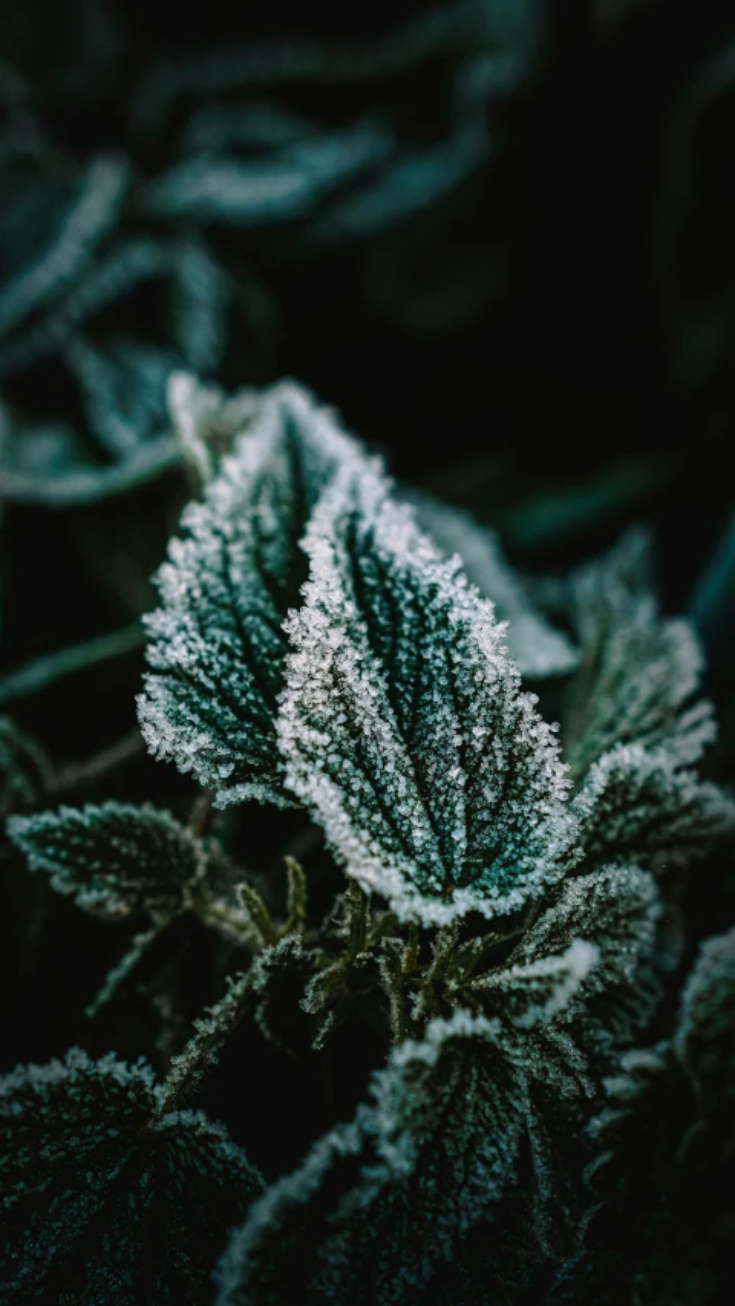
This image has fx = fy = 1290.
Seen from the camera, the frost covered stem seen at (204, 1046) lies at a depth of 0.127 meters.
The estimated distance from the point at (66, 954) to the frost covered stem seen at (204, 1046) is 0.040 meters.
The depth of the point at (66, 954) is 0.160 meters.
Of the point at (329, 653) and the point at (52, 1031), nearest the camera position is the point at (329, 653).
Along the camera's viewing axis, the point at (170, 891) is 0.142 meters out.
